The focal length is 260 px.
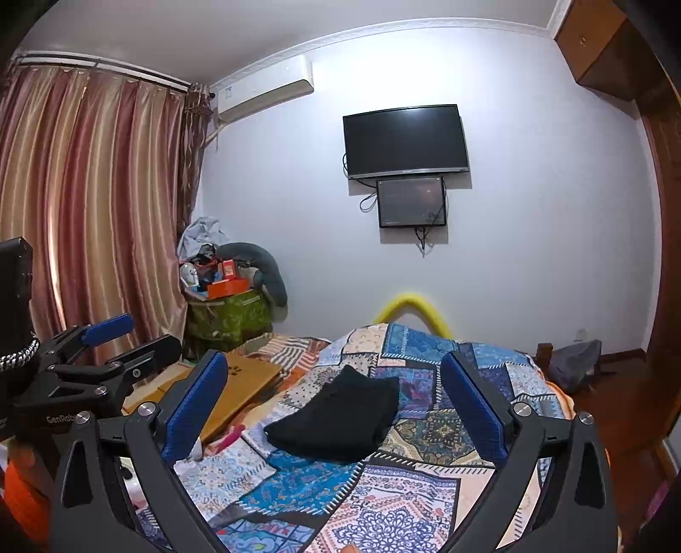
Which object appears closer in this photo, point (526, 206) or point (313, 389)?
point (313, 389)

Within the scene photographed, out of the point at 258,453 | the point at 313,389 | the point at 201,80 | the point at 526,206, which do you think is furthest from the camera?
the point at 201,80

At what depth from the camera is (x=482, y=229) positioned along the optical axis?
134.7 centimetres

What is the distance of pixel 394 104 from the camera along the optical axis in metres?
1.360

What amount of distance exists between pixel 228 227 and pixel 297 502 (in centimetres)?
200.8

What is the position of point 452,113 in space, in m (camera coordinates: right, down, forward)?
(0.702, -0.996, 1.197)

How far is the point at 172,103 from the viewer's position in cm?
148.9

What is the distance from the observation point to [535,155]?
1.104 m

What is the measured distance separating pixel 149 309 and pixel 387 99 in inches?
80.74

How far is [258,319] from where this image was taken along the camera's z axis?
1.774 m

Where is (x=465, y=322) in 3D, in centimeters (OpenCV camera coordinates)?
(82.9, 25.3, 148.9)

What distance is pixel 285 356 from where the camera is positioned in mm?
1079

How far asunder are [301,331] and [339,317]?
1.069ft

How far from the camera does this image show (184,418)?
2.96 inches

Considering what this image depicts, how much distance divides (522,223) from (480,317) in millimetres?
639

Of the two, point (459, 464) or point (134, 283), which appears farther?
point (134, 283)

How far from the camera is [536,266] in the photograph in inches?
49.32

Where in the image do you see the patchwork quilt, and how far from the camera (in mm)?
(383, 502), 274 mm
